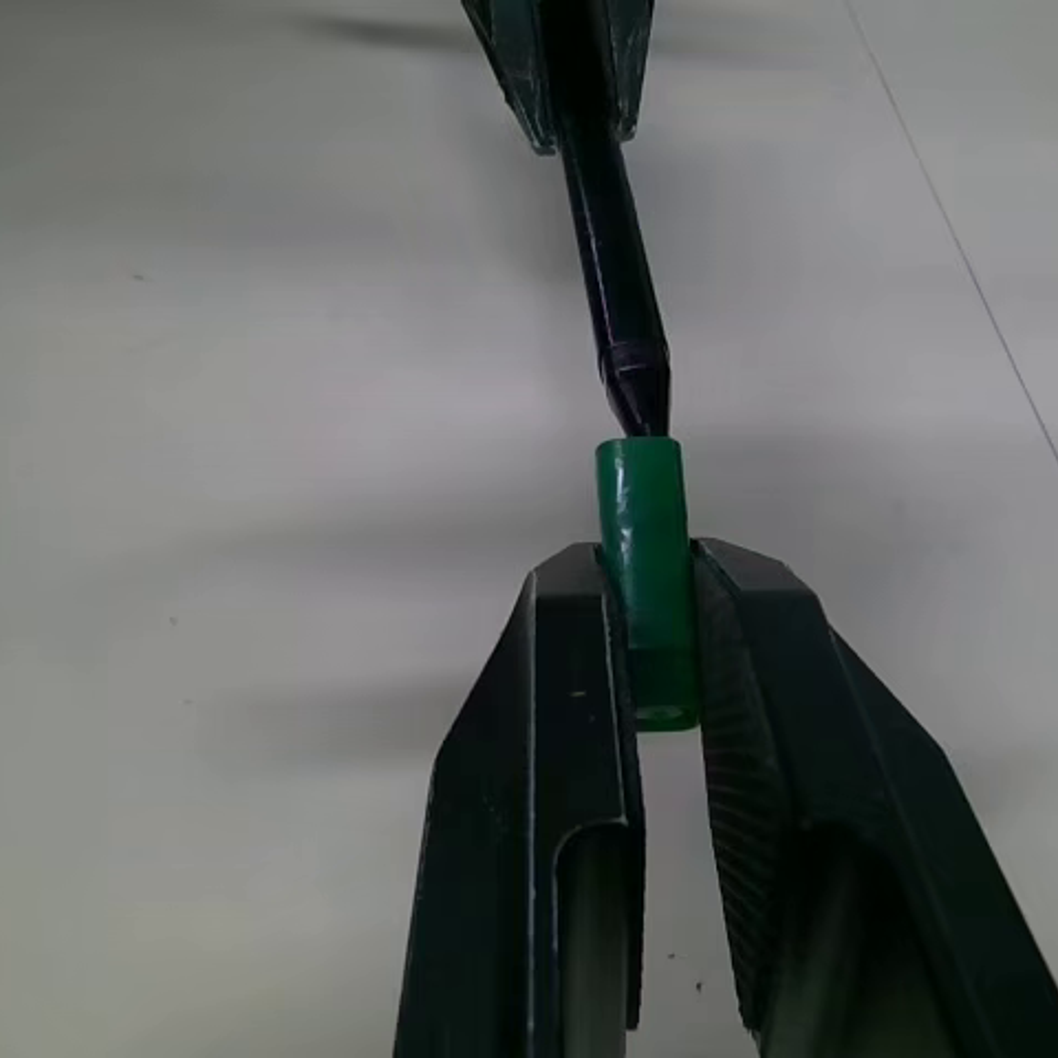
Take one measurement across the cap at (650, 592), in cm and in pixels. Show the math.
Actual size ≈ 3.4 cm
Endpoints: (635, 436), (664, 730)
Size in pixels = √((664 - 635)² + (730 - 436)²) = 295 px
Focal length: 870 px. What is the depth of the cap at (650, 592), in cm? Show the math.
Distance = focal length × actual size / size in pixels = 870 × 3.4 / 295 = 10.0 cm
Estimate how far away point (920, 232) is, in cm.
30.1
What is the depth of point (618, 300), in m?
0.117
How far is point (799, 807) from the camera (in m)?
0.060
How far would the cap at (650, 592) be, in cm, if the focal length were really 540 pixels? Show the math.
Distance = focal length × actual size / size in pixels = 540 × 3.4 / 295 = 6.2 cm
